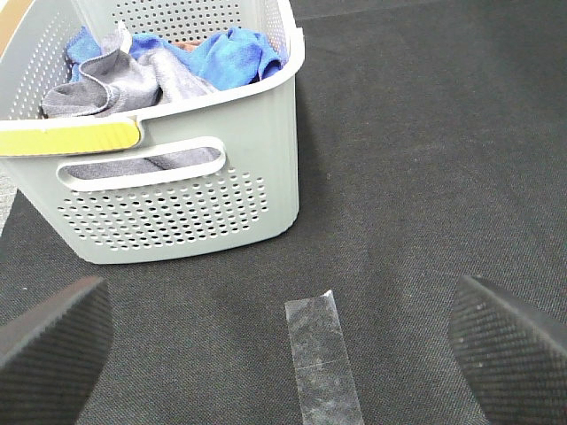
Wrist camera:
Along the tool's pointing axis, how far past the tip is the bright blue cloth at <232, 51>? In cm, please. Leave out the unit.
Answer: 43.1
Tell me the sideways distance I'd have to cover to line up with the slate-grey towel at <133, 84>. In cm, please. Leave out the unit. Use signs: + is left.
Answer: 14.4
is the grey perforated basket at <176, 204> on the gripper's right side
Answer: No
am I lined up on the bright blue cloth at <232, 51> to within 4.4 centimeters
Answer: No
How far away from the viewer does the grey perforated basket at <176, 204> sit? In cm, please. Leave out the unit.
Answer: 36.1
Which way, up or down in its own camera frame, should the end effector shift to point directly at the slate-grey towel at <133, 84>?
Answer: up
